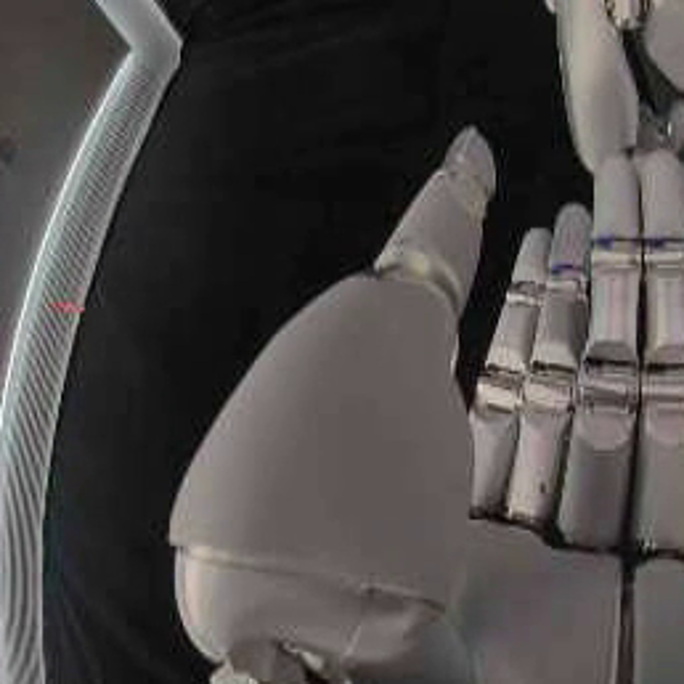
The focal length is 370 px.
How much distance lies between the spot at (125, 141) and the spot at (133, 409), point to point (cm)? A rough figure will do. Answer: 81 cm
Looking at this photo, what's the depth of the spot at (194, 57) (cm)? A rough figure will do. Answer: 131 cm
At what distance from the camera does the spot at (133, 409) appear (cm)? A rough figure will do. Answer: 93 cm
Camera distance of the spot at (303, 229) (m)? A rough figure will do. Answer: 0.82 m
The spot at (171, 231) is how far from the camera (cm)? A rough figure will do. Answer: 103 cm
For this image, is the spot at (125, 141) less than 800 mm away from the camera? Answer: no
